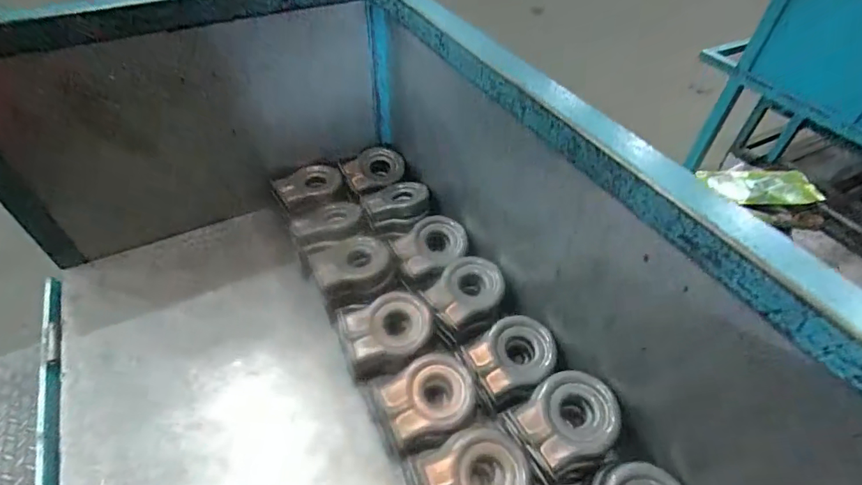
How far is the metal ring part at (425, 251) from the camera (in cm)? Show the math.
Edges: (401, 270), (464, 227)
True size: about 12.7 cm
Apparent size = sqrt((464 - 401)^2 + (270 - 227)^2) = 76 px
Focal length: about 450 px
Depth = focal length * true size / apparent size = 450 * 12.7 / 76 = 75.2 cm
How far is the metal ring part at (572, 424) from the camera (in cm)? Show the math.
Edges: (532, 456), (611, 390)
True size: about 12.4 cm
Apparent size = sqrt((611 - 532)^2 + (456 - 390)^2) = 103 px
Depth = focal length * true size / apparent size = 450 * 12.4 / 103 = 54.2 cm
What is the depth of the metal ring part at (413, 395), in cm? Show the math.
Edges: (385, 419), (471, 376)
True size: about 12.6 cm
Apparent size = sqrt((471 - 385)^2 + (419 - 376)^2) = 96 px
Depth = focal length * true size / apparent size = 450 * 12.6 / 96 = 59.1 cm
